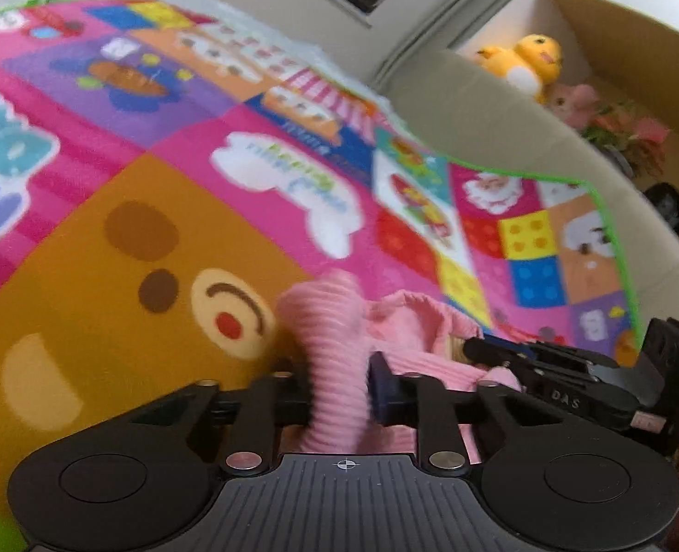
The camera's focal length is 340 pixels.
**How far into the scene is the colourful play mat at x=114, y=258, counting from the camera? Measure in m. No need to be exact.**
0.13

**I wonder if point x=475, y=281 is further away from the camera than the pink ribbed garment at x=330, y=341. True or false?**
True.

**If you measured from the camera, would point x=411, y=213 or point x=462, y=201 be closer?**
point x=411, y=213

**Give me the depth of point x=352, y=89. Measure in m. No need to be exact.**
0.79

**Camera-to-point x=114, y=284 range? Measure in m. No need to be exact.**
0.12

**Estimate how far from the lens point x=535, y=46 is. Measure in m. No need to be exact.**
0.87

**How far does the camera sit from point x=161, y=390? Measure in m. No need to be exact.**
0.11

**Measure how far the colourful play mat at x=114, y=258 and the pink ribbed garment at x=330, y=341 are from each other. Measure in m. No need to be exact.**
0.10

